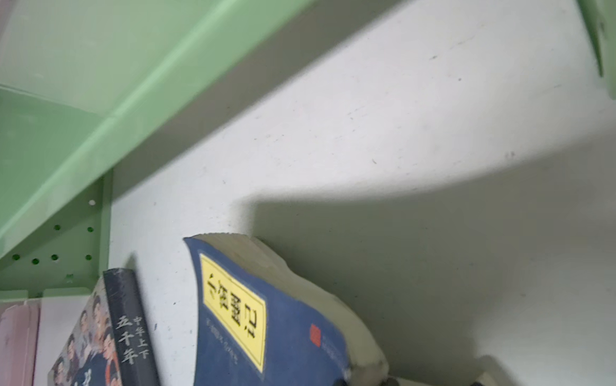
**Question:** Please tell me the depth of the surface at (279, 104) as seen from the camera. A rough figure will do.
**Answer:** The depth is 26 centimetres.

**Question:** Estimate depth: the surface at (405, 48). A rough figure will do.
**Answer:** Close to 19 centimetres.

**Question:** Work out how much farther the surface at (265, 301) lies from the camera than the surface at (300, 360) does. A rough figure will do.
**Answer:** That's about 3 centimetres.

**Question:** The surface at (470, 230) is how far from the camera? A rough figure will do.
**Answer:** That's 15 centimetres.

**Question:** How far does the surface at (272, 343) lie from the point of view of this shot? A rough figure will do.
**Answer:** Roughly 16 centimetres from the viewpoint.

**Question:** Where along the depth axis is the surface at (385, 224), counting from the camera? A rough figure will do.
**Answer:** Maybe 18 centimetres.

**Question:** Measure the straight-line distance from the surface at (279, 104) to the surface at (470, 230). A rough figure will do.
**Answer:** Close to 16 centimetres.

